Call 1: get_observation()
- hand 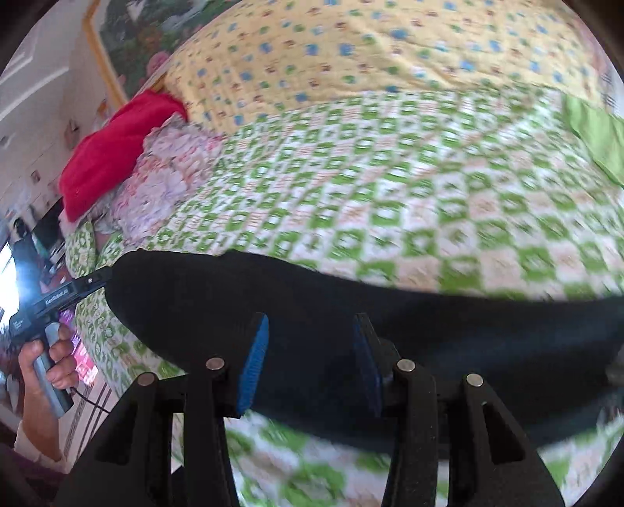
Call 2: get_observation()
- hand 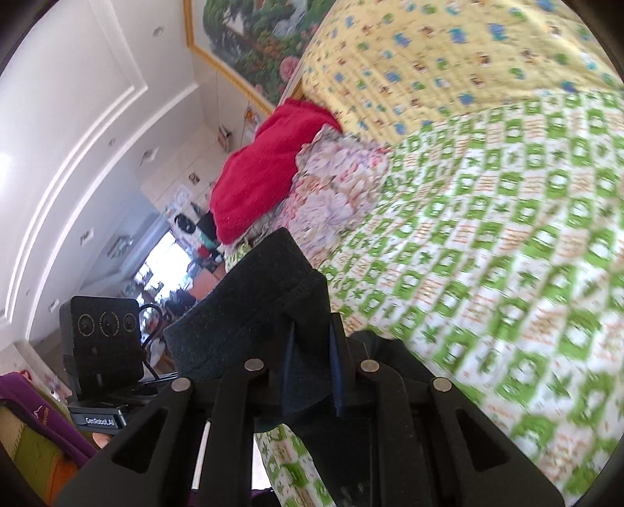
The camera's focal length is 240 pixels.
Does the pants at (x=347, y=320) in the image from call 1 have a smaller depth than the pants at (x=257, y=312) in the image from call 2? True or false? false
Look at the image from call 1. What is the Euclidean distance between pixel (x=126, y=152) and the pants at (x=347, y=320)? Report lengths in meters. 0.734 metres
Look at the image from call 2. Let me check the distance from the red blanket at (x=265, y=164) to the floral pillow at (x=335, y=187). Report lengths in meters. 0.224 metres
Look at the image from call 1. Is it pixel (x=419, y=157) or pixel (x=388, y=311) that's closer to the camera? pixel (x=388, y=311)
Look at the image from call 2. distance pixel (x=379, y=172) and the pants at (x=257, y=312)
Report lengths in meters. 0.537 metres
